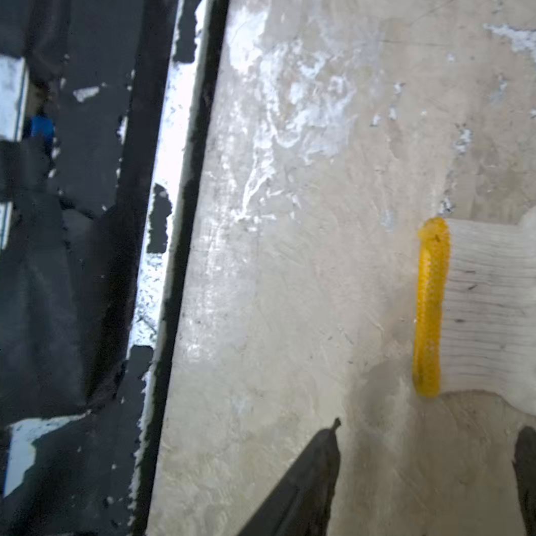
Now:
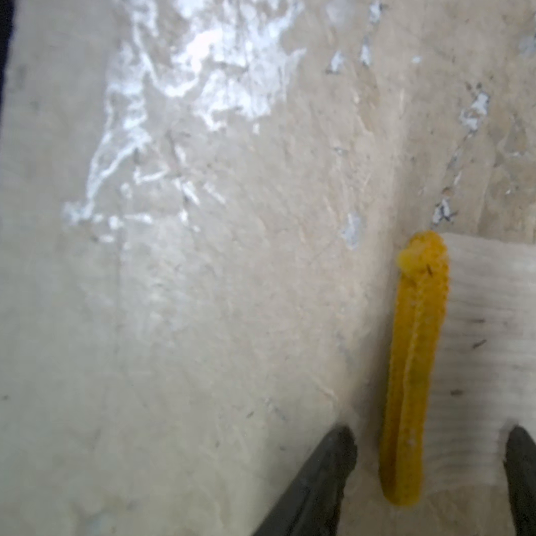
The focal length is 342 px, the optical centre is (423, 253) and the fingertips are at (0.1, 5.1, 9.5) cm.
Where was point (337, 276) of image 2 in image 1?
[380, 249]
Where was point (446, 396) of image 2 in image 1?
[453, 322]
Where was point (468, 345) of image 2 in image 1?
[465, 287]
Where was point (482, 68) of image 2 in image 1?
[466, 113]
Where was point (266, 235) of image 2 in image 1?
[338, 224]
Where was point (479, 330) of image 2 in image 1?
[472, 278]
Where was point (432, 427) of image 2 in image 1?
[445, 343]
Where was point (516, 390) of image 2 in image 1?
[501, 322]
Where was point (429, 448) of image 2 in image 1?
[443, 357]
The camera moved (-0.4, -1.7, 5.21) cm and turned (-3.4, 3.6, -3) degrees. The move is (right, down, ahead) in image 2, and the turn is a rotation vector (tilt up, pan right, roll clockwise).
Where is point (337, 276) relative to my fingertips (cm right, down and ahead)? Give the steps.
In image 1: (380, 249)
Lens distortion: small
Without the rotation = (380, 249) rotated by (3.4, -3.6, 3) degrees = (359, 226)
Shift in y = 226 - 276 = -50 px
Pixels from centre = 226 - 253 = -27 px
Depth = (focal length * move down - pixels from centre * move ahead) / shift = (342 * (-1.7) - (-27) * 5.21) / (-50) = (-581.4 - (-140.67)) / (-50) = -440.73 / (-50) = 8.8 cm
Right of the camera = (x - centre x) * depth / focal length = (337 - 423) * 8.8 / 342 = -2.2 cm
Down from the camera = (y - centre y) * depth / focal length = (276 - 253) * 8.8 / 342 = 0.6 cm
From the fingertips = (right, down, depth) - fingertips = (-2.2, 0.6, 8.8) - (0.1, 5.1, 9.5) = (-2.3, -4.5, -0.7) cm
Between the fingers? no
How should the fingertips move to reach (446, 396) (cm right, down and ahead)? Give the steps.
In image 1: (453, 322)
Lens distortion: small
Without the rotation = (453, 322) rotated by (3.4, -3.6, 3) degrees = (428, 302)
Shift in y = 302 - 396 = -94 px
Pixels from centre = 302 - 253 = 49 px
Depth = (focal length * move down - pixels from centre * move ahead) / shift = (342 * (-1.7) - 49 * 5.21) / (-94) = (-581.4 - 255.29) / (-94) = -836.69 / (-94) = 8.9 cm
Right of the camera: about 0.6 cm
Down from the camera: about 3.5 cm
From the fingertips = (right, down, depth) - fingertips = (0.6, 3.5, 8.9) - (0.1, 5.1, 9.5) = (0.5, -1.6, -0.6) cm
Between the fingers? maybe
